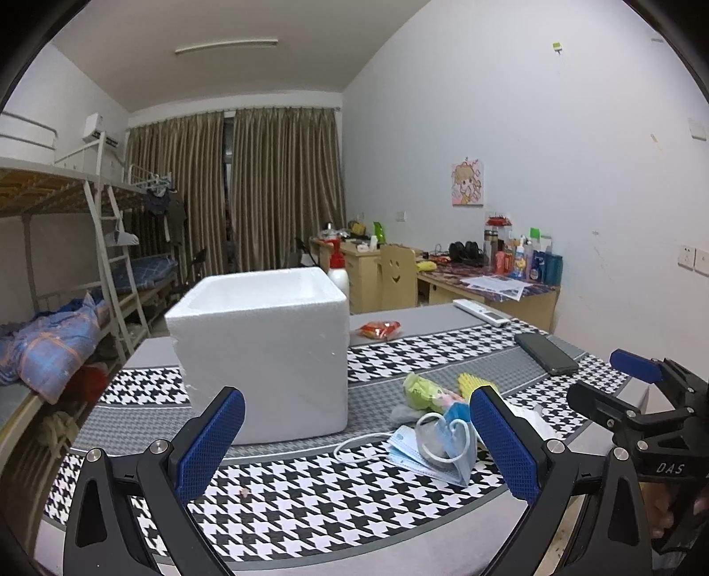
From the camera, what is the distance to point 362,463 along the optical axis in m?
0.251

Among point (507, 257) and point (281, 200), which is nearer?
point (507, 257)

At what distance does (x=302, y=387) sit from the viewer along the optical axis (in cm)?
26.0

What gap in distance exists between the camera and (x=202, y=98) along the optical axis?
2.634 meters

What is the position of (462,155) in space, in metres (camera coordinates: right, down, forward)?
(0.706, -1.025, 1.524)

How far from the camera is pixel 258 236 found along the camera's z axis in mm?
3577

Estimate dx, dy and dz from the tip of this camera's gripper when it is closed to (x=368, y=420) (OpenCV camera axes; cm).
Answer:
(1.4, 10.4, 18.7)

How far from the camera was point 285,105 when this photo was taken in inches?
123.66

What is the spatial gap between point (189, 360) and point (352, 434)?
19.6 cm

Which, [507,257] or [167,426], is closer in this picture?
[167,426]

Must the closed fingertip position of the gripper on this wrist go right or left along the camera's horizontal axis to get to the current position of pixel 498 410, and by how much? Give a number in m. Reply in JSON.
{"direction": "right", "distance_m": 0.052}

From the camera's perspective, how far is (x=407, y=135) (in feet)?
6.771

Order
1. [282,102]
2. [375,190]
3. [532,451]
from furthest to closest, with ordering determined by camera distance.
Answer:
[282,102] > [375,190] > [532,451]

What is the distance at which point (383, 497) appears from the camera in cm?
20.8

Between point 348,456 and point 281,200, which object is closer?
point 348,456

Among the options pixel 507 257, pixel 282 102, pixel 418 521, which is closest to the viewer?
pixel 418 521

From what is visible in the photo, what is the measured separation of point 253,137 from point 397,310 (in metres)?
3.777

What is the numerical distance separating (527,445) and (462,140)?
1944mm

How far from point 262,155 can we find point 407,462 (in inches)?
159.63

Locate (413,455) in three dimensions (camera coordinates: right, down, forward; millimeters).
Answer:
(59, 152, 249)

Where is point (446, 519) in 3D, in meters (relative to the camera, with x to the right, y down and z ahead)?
(0.078, 0.185, 0.176)

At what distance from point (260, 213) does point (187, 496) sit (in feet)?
12.905

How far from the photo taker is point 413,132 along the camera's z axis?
1.979m

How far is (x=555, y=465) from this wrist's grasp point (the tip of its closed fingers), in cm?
9.7

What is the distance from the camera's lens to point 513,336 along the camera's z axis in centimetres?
54.1

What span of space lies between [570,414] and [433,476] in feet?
0.771

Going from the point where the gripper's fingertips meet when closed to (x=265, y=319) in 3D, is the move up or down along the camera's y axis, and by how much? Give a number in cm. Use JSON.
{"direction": "up", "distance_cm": 2.5}
